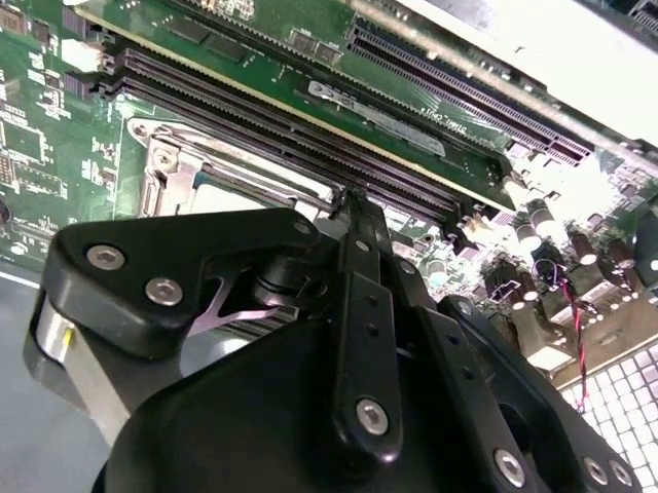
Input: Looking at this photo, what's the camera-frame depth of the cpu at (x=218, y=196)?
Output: Around 16.8 cm.
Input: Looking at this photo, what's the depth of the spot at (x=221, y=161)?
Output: Around 16.3 cm.
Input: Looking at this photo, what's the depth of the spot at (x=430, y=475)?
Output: Around 6.6 cm.
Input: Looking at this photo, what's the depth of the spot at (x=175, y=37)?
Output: Around 11.1 cm.
